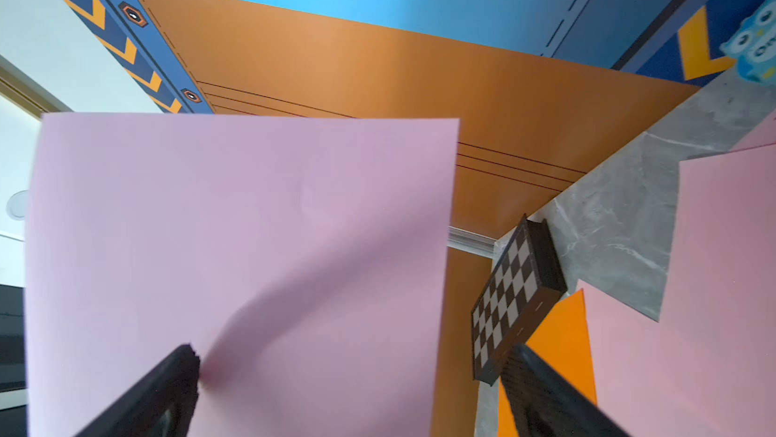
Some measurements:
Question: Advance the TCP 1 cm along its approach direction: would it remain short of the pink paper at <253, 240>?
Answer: Yes

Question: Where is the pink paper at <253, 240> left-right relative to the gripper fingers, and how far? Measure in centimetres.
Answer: Left by 3.3 cm

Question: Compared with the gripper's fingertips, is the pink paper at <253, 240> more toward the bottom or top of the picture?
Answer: Top

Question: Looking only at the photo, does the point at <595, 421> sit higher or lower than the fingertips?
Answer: Lower

